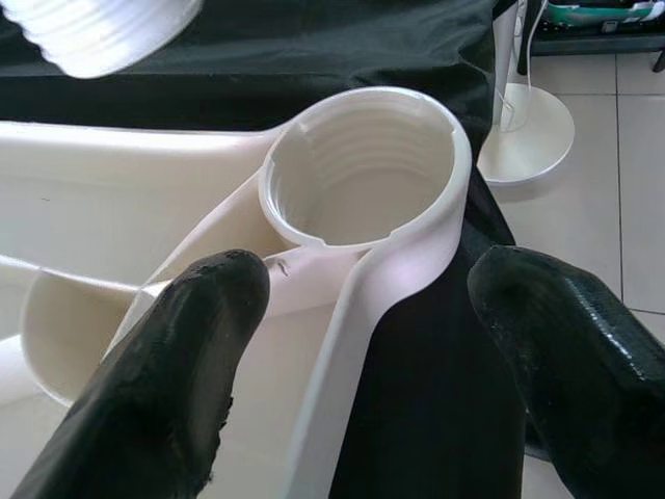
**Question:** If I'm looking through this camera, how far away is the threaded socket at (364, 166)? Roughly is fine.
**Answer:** It's 6 inches away.

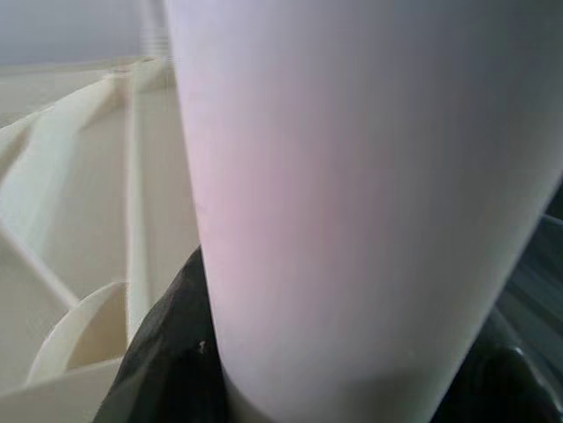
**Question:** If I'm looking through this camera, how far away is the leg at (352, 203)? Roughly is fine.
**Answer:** It's 2 inches away.

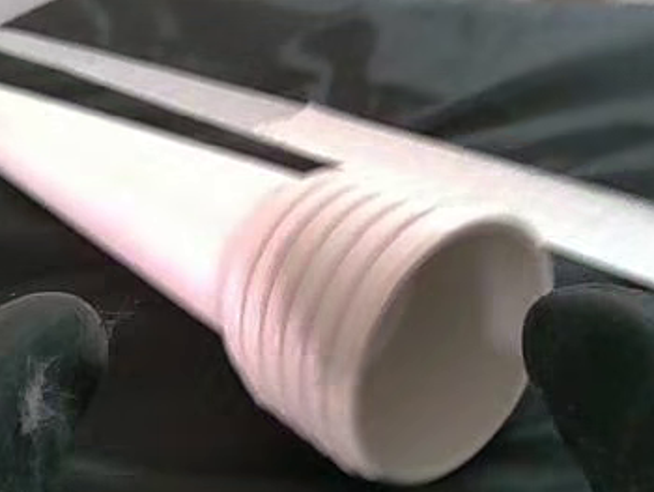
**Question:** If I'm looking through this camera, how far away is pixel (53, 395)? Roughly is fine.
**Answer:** It's 3 inches away.

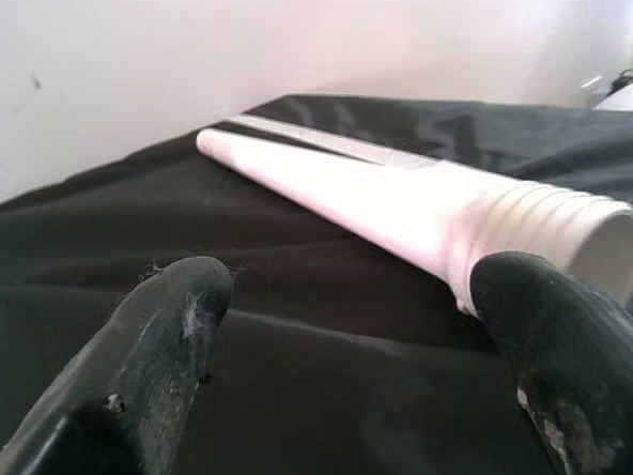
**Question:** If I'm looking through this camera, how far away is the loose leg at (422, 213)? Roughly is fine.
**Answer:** It's 7 inches away.

